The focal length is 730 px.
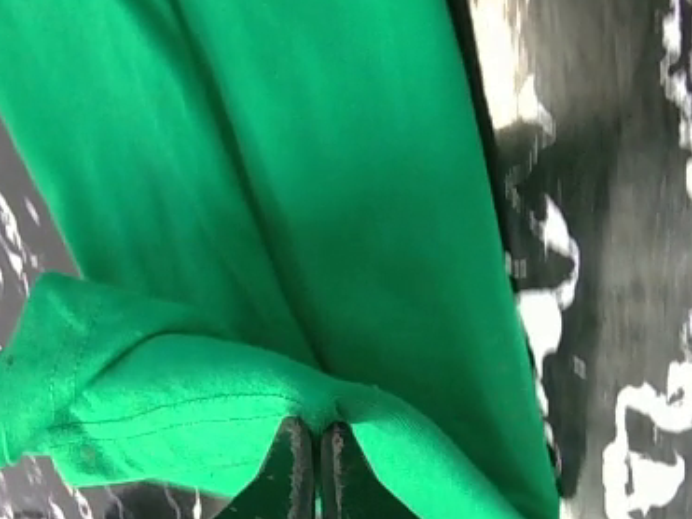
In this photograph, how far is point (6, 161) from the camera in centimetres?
30.9

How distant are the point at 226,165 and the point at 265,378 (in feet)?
0.295

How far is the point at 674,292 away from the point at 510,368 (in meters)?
0.052

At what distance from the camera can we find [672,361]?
0.648 ft

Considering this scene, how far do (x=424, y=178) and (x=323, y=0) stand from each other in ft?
0.174

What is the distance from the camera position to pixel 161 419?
184mm

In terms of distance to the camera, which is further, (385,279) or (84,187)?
(84,187)

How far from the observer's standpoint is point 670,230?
0.183 meters

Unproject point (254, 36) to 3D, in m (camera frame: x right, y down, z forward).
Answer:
(-0.026, -0.062, 0.211)

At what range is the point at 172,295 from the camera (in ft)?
0.852

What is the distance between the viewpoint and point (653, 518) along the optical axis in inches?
8.78

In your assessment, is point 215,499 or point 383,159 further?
point 215,499

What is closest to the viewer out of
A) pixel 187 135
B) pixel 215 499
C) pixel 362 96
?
pixel 362 96

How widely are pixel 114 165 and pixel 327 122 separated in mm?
85

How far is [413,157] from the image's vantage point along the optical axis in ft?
0.670

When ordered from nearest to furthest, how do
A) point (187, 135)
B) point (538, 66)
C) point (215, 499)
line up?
point (538, 66) < point (187, 135) < point (215, 499)

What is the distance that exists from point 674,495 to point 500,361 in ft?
0.219

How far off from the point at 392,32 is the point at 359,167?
0.038m

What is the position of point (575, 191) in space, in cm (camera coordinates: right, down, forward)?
(5.9, -1.7, 19.1)

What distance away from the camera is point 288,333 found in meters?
0.244

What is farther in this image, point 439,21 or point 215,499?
point 215,499

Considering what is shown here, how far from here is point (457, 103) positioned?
19.4 centimetres

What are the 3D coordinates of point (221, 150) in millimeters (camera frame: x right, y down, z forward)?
(-39, -33, 231)
